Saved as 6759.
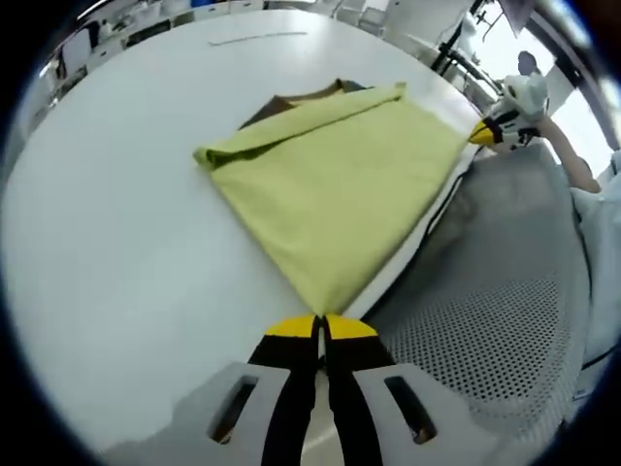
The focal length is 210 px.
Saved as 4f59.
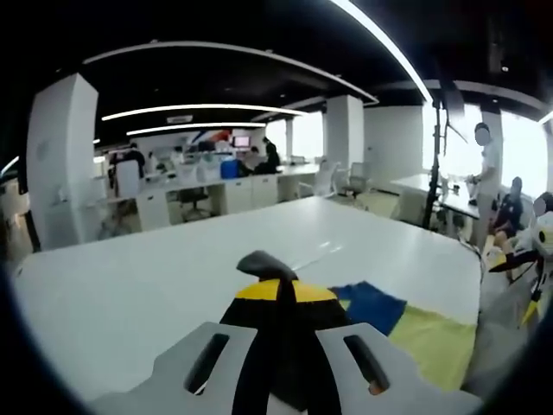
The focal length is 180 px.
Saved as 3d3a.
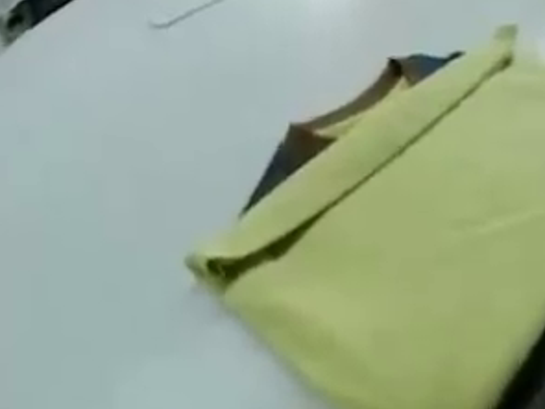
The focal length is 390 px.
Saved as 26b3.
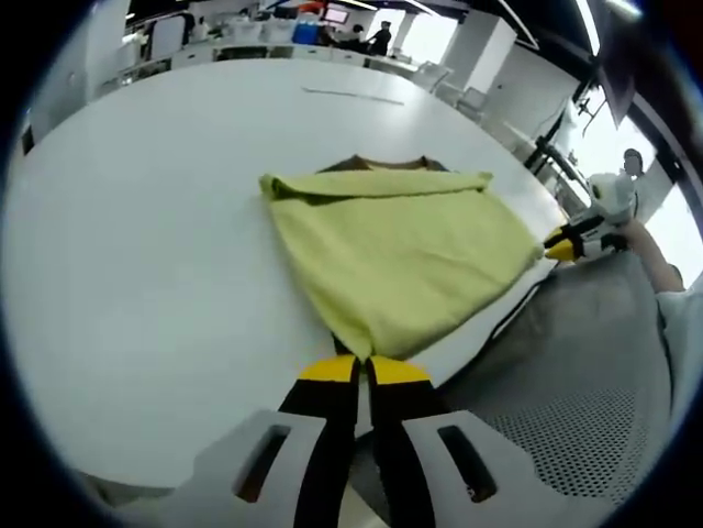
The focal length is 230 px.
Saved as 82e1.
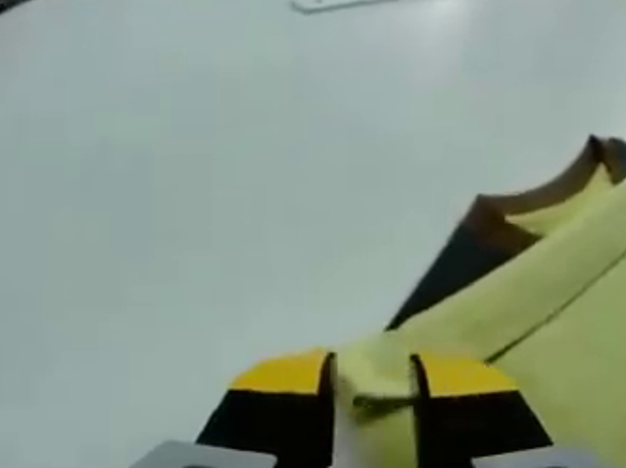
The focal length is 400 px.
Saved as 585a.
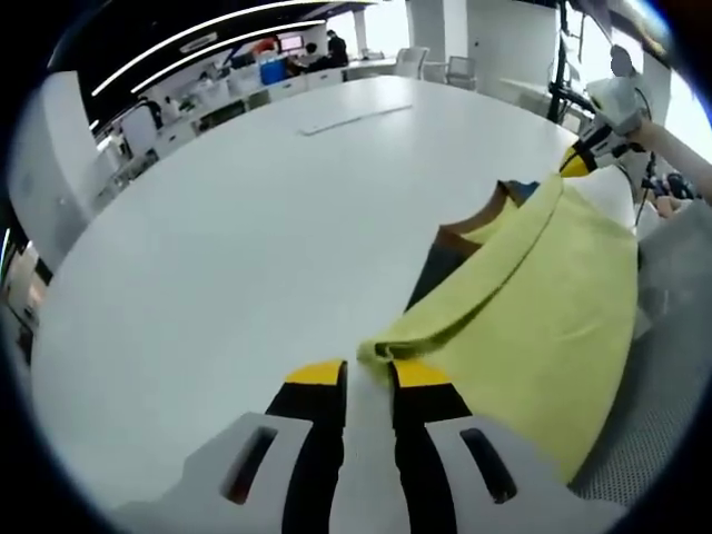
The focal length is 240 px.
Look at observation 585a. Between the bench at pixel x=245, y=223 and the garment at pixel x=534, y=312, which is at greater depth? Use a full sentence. Of the bench at pixel x=245, y=223 and the garment at pixel x=534, y=312, the one sitting further away is the bench.
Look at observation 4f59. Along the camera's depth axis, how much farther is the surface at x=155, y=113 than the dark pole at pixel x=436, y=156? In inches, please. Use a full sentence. Depth-wise, the surface at x=155, y=113 exceeds the dark pole at pixel x=436, y=156 by 135.0 inches.
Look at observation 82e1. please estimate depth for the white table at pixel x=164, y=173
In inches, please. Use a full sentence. The z-distance from the camera to the white table at pixel x=164, y=173 is 9.7 inches.
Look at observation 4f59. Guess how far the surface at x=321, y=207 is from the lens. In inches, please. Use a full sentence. Measured from the camera, the surface at x=321, y=207 is 44.2 inches away.
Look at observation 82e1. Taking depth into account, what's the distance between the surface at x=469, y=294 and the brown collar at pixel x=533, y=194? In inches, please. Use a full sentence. Taking depth into account, the surface at x=469, y=294 and the brown collar at pixel x=533, y=194 are 3.8 inches apart.
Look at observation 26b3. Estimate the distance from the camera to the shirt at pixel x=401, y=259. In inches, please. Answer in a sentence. The distance between the camera and the shirt at pixel x=401, y=259 comes out to 7.6 inches.
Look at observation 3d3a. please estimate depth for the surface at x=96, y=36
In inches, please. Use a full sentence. The z-distance from the camera to the surface at x=96, y=36 is 22.9 inches.
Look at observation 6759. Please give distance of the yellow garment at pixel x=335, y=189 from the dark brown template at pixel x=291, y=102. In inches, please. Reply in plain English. Straight-line distance, the yellow garment at pixel x=335, y=189 to the dark brown template at pixel x=291, y=102: 5.6 inches.
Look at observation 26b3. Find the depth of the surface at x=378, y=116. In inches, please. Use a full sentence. From the look of it, the surface at x=378, y=116 is 16.6 inches from the camera.
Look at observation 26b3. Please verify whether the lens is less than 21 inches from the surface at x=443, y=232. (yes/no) yes
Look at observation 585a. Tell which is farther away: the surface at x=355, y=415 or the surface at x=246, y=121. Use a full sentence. Of the surface at x=355, y=415 and the surface at x=246, y=121, the camera is farther from the surface at x=246, y=121.
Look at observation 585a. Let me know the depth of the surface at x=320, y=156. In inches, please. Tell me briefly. The scene depth at the surface at x=320, y=156 is 13.0 inches.
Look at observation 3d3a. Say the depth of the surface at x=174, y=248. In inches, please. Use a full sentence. The image puts the surface at x=174, y=248 at a depth of 10.1 inches.
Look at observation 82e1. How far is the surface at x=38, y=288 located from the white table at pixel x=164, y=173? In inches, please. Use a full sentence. The real-world distance between the surface at x=38, y=288 and the white table at pixel x=164, y=173 is approximately 4.4 inches.
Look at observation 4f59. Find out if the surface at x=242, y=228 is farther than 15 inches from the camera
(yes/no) yes
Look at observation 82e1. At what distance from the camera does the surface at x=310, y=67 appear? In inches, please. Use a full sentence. The z-distance from the camera to the surface at x=310, y=67 is 12.6 inches.
